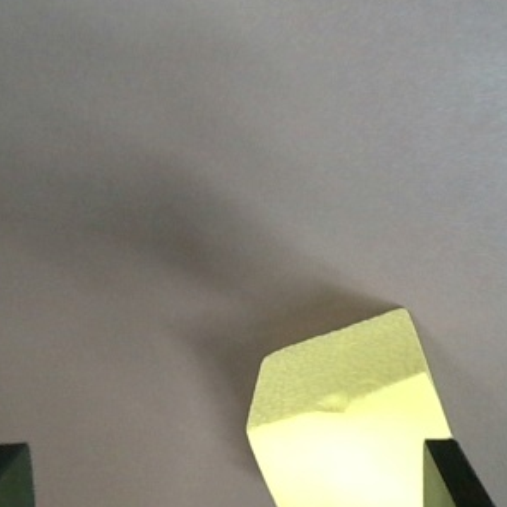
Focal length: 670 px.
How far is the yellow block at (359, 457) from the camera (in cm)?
20.3
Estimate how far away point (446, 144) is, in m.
0.238
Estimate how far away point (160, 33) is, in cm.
23.8
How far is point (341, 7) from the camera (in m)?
0.232
